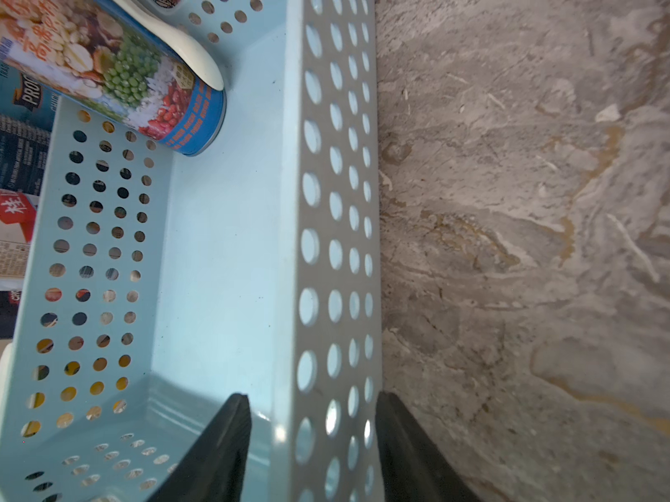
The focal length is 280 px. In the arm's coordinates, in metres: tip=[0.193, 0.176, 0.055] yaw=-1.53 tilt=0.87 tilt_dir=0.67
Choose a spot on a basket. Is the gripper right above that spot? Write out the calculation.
Basket: pixel (204, 264)
Where the gripper would land: (372, 381)
Offset right in the image ≈ -0.127 m
Offset up in the image ≈ 0.061 m
Image right, in the arm's axes = (cos(yaw), sin(yaw)) = (cos(-1.53), sin(-1.53)) = (0.041, -0.999)
Image up, in the arm's axes = (-sin(yaw), cos(yaw)) = (0.999, 0.041)
Move = offset right × image right + offset up × image up = -0.127 × (0.041, -0.999) + 0.061 × (0.999, 0.041) = (0.056, 0.129) m
Goal = tip + move = (0.193, 0.176) + (0.056, 0.129) = (0.249, 0.305) m
Distance to move = √(0.056² + 0.129²) = 0.141 m
Lined up (within 0.02 m)? 0.141 ≥ 0.02, so no
